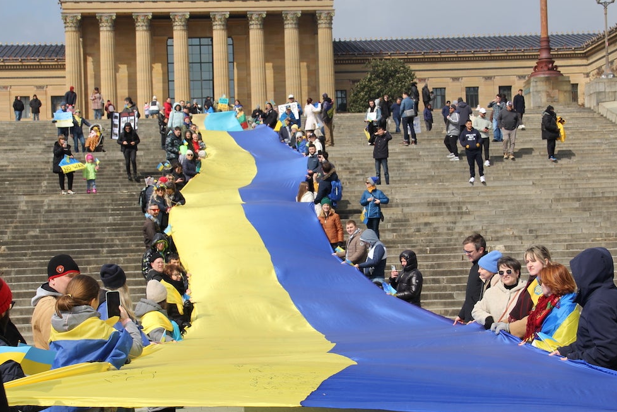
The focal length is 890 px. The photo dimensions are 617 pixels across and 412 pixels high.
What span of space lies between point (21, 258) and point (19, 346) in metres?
11.9

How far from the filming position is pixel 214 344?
7960mm

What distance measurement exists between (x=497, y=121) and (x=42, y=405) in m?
22.6

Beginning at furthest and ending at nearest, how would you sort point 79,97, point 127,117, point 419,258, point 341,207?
point 79,97
point 127,117
point 341,207
point 419,258

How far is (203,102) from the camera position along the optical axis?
186 feet

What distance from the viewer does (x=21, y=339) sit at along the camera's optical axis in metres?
6.37

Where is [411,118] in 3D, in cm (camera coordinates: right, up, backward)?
(313, 267, -2710)

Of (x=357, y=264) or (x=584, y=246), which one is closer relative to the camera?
(x=357, y=264)

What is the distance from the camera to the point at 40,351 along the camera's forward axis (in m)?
5.60

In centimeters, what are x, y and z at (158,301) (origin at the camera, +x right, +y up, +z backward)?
(-145, -92, -850)

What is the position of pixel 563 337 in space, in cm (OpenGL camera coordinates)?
(196, -101, -686)

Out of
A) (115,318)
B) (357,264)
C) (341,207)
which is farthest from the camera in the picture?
(341,207)

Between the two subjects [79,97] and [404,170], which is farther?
[79,97]

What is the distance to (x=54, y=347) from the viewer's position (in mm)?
5719

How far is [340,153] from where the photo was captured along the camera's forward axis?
25.6m

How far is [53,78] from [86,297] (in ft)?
196

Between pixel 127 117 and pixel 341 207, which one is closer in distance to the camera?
pixel 341 207

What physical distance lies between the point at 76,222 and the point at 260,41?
39474 millimetres

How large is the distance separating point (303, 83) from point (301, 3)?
5249 mm

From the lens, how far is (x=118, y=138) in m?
23.1

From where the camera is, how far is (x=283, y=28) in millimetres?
58815

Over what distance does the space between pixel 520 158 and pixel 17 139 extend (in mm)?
16729

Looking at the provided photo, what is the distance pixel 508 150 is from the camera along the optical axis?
25056 millimetres
